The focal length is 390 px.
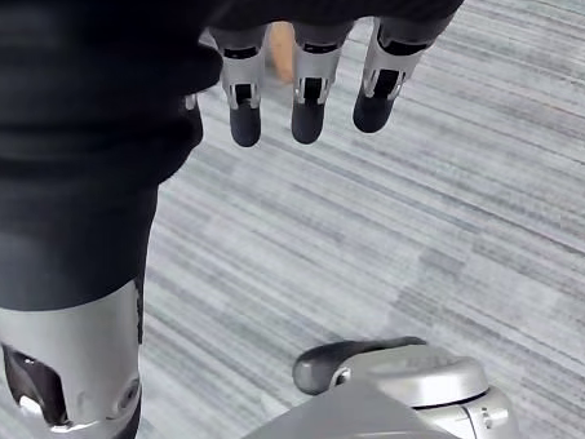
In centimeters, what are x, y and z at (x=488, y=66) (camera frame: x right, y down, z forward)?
(30.0, -23.6, 64.1)

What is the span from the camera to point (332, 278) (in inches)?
23.25

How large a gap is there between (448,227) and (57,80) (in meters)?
0.603

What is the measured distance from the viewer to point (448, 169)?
1.998 feet

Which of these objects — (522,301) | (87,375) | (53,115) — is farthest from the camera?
(522,301)

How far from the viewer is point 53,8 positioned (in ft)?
0.121

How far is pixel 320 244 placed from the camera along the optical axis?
0.605 meters

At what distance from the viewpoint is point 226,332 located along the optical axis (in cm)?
59.1

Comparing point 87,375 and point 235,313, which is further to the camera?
point 235,313

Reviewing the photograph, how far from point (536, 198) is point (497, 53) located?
0.236 meters

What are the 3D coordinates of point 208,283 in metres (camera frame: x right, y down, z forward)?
(-0.135, 0.103, 0.612)

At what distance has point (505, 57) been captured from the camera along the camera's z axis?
25.26 inches

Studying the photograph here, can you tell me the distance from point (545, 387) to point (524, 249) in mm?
179

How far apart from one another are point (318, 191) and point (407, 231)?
145 mm

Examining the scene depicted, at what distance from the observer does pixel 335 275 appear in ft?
1.939

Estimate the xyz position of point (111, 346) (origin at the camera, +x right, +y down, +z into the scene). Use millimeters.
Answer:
(-32, 23, 66)

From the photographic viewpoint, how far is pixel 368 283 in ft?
1.910

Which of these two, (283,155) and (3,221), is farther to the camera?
(283,155)

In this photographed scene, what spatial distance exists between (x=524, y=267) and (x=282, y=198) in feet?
1.155

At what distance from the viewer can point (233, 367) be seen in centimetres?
57.6

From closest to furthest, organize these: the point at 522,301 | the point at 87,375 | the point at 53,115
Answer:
1. the point at 53,115
2. the point at 87,375
3. the point at 522,301

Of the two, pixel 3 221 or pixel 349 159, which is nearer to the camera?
pixel 3 221

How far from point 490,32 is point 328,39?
632mm
